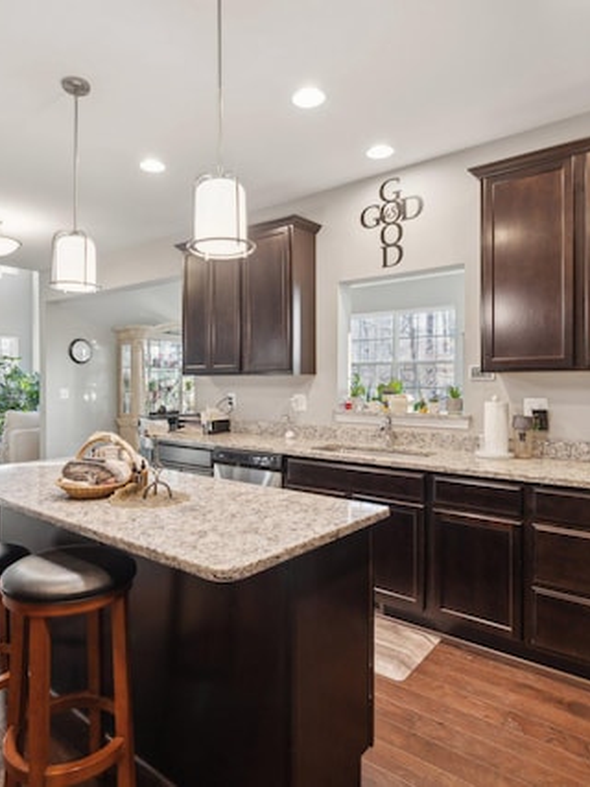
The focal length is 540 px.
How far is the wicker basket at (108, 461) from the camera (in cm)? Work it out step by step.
Edge pixels: (60, 472), (149, 471)
Actual span ≈ 34.4 cm
Span in pixels = √((149 − 60)² + (472 − 471)²) = 89 px
Depth = focal length × actual span ÷ span in pixels = 540 × 34.4 ÷ 89 = 208.7 cm
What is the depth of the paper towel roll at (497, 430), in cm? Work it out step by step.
Edge pixels: (495, 395), (495, 457)
Actual span ≈ 34.5 cm
Span in pixels = 457 − 395 = 62 px
Depth = focal length × actual span ÷ span in pixels = 540 × 34.5 ÷ 62 = 300.5 cm
